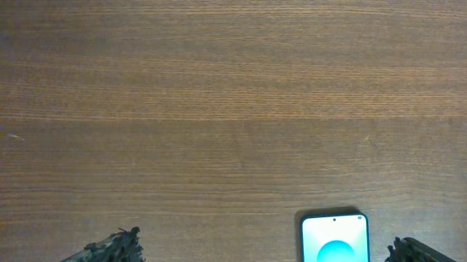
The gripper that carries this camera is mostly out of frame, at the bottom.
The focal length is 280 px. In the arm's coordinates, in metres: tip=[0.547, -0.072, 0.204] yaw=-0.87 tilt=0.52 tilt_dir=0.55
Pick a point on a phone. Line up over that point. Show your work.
Phone: pixel (333, 233)
Going straight down, the gripper lands at: (253, 193)
Error right in the image: about 0.088 m
Error up in the image: about -0.043 m
Image right, in the arm's axes = (cos(yaw), sin(yaw)) = (cos(-0.87), sin(-0.87)) = (0.645, -0.764)
Image up, in the arm's axes = (-sin(yaw), cos(yaw)) = (0.764, 0.645)
Move = error right * image right + error up * image up = 0.088 * (0.645, -0.764) + (-0.043) * (0.764, 0.645) = (0.024, -0.095) m
Goal = tip + move = (0.547, -0.072) + (0.024, -0.095) = (0.571, -0.167) m
Length of the move = sqrt(0.024^2 + (-0.095)^2) = 0.098 m
Already lined up (within 0.02 m)? 0.098 >= 0.02, so no
